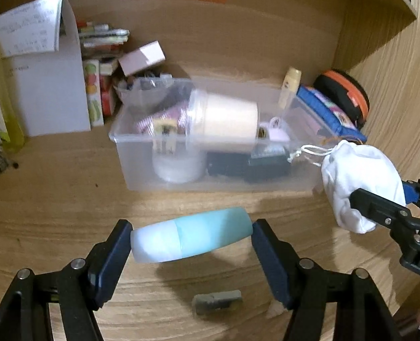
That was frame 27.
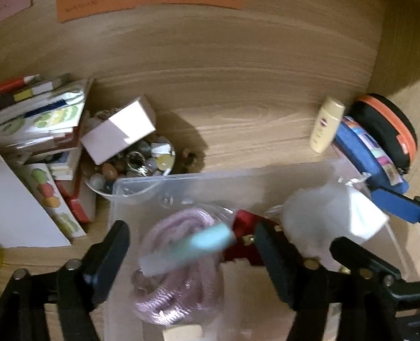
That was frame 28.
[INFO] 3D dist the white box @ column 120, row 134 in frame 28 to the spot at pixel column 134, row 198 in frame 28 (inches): 2.4
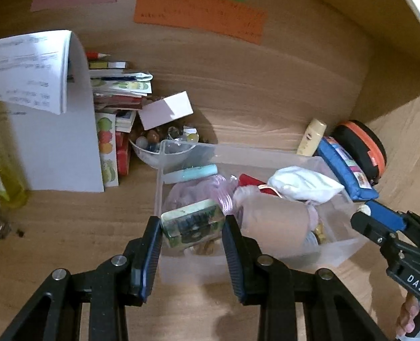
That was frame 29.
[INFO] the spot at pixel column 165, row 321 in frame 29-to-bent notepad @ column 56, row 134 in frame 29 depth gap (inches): 1.2
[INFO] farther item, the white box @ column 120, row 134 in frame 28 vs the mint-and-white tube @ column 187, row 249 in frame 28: white box
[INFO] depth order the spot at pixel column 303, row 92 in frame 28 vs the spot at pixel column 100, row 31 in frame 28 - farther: spot at pixel column 303, row 92 in frame 28
